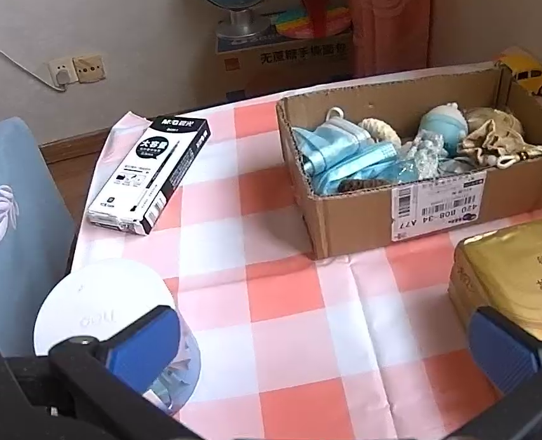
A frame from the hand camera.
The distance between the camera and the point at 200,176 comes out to 46.4 centimetres.
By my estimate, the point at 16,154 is 78.4 centimetres from the camera.
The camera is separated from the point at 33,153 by 83.6 centimetres.
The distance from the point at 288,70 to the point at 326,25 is 14.4 centimetres.
